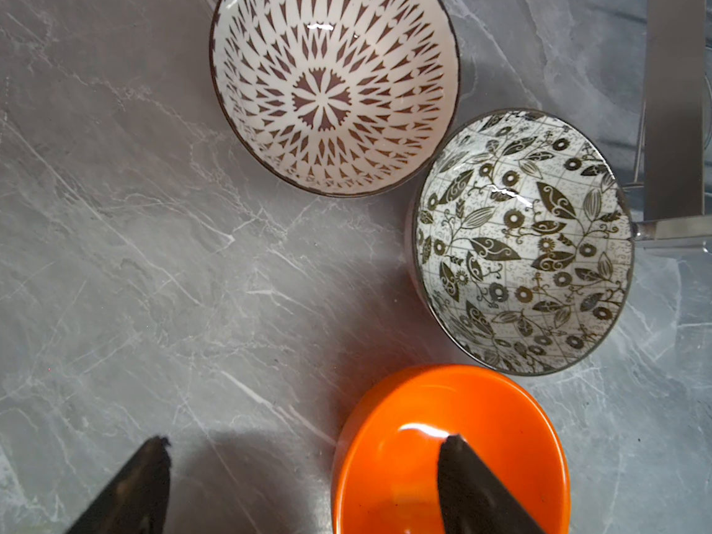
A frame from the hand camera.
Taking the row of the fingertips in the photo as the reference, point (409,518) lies below it.
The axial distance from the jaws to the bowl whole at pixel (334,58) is 0.179 metres.
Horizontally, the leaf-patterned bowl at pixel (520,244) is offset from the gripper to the right.
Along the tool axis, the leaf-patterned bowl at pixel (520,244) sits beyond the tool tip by 0.149 metres.
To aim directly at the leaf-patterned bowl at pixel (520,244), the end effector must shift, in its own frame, down.
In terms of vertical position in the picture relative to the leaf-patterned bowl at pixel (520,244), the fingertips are further down.
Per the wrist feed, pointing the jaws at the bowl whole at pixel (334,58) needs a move up.
